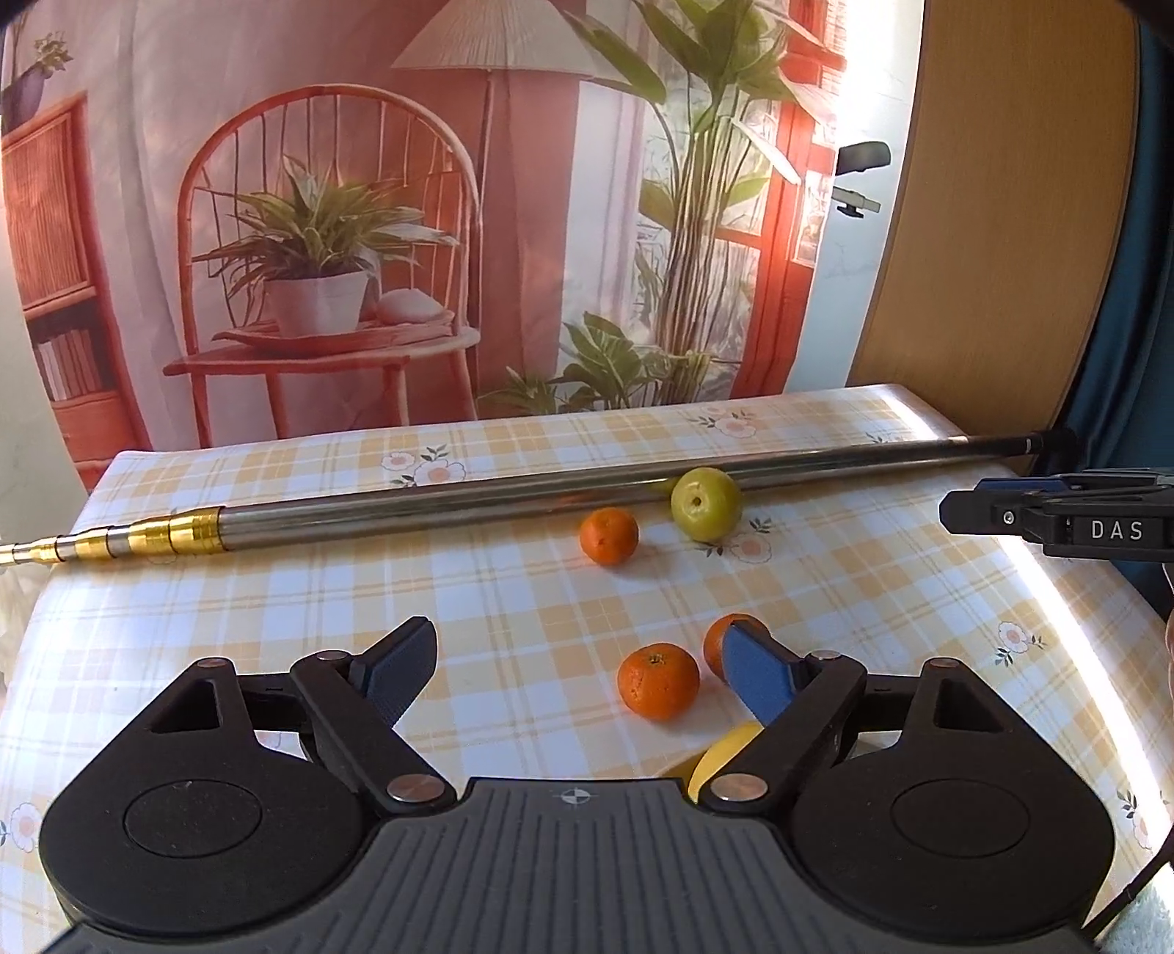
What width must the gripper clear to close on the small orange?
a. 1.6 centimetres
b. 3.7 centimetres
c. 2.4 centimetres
b.
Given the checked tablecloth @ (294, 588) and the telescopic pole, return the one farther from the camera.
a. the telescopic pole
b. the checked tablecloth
a.
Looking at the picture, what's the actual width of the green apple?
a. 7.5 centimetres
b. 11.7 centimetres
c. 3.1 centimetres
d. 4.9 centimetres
d.
